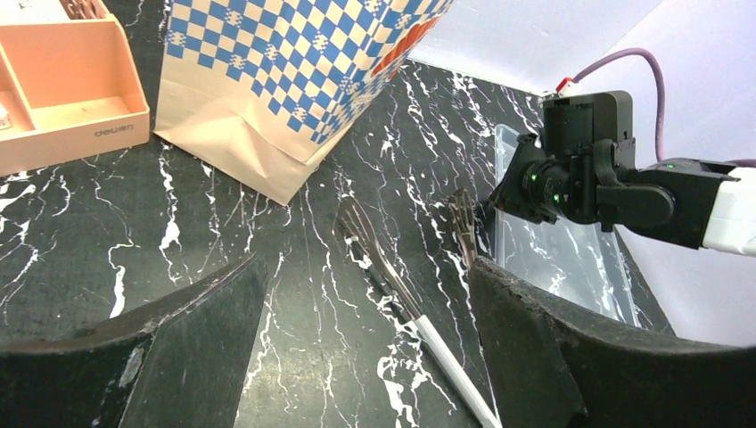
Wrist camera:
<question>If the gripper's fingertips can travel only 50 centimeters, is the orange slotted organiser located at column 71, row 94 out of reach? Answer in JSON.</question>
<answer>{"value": false}</answer>
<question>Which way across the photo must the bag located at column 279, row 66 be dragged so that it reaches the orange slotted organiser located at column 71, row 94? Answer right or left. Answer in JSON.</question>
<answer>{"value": "left"}</answer>
